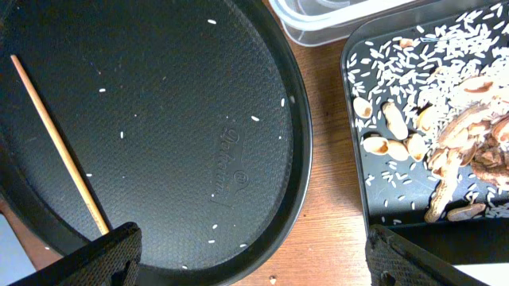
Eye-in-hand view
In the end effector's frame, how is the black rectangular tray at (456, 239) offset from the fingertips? 167 millimetres to the right, then 88 millimetres down, then 87 millimetres forward
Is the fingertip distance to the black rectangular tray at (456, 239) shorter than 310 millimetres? yes
